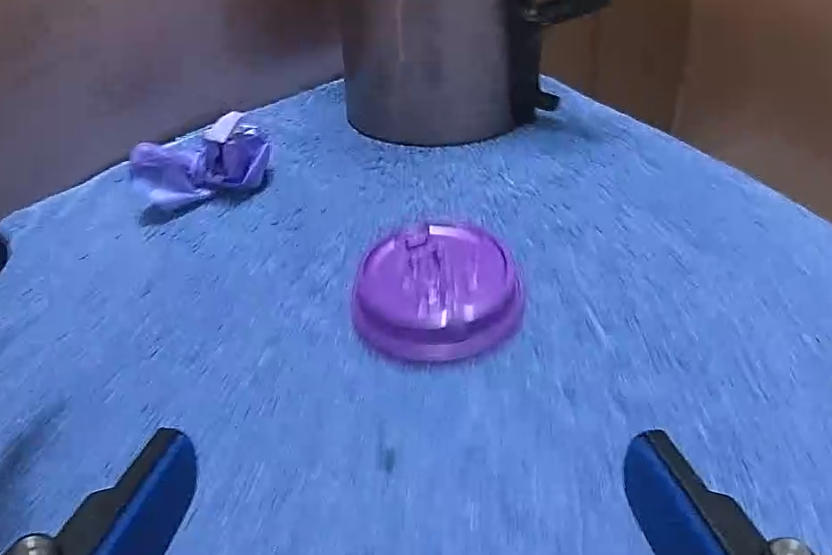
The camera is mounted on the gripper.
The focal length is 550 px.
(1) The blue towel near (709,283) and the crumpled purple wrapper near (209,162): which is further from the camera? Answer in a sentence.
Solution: Between the blue towel near (709,283) and the crumpled purple wrapper near (209,162), the greater distance from the camera belongs to the crumpled purple wrapper.
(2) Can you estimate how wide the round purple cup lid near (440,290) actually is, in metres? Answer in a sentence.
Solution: The physical width of the round purple cup lid near (440,290) comes out to 0.075 metres.
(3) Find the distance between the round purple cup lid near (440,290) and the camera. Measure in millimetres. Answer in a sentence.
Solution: The round purple cup lid near (440,290) appears at a camera distance of 237 millimetres.
